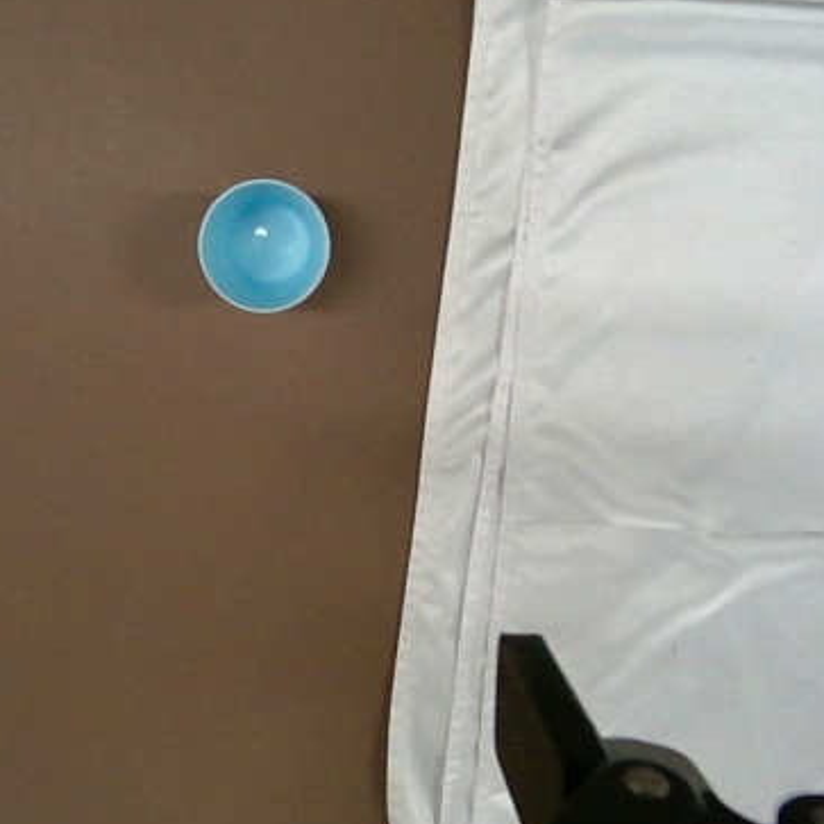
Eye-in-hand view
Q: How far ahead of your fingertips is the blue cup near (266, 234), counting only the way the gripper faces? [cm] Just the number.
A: 43.3
